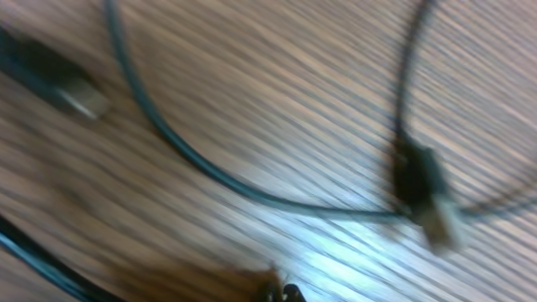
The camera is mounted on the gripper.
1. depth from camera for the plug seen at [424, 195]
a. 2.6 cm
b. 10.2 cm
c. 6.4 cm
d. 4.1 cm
b. 10.2 cm
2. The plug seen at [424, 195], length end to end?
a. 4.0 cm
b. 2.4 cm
a. 4.0 cm
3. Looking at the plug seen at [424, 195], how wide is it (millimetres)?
14 mm
